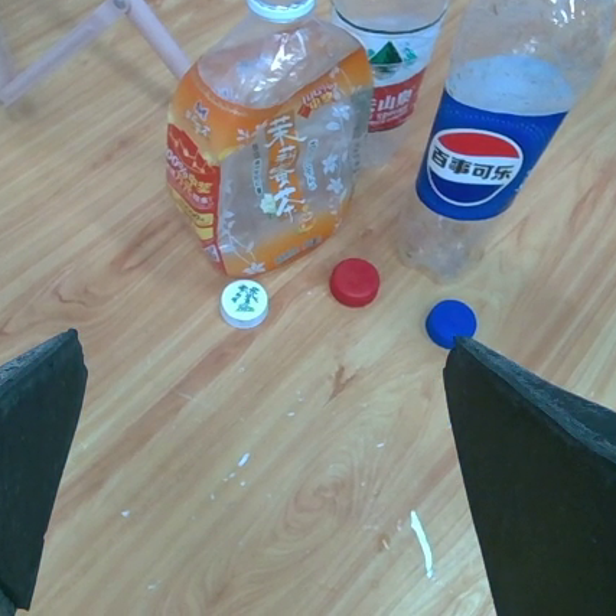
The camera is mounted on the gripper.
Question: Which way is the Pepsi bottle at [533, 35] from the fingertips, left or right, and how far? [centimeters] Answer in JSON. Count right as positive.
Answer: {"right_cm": 11.5}

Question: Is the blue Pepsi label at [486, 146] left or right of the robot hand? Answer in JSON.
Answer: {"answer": "right"}

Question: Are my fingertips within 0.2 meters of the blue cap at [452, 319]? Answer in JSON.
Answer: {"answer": false}

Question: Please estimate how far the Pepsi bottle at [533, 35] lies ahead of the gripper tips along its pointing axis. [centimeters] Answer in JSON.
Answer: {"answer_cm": 17.1}

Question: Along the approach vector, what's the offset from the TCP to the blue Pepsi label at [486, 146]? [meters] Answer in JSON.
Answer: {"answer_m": 0.168}

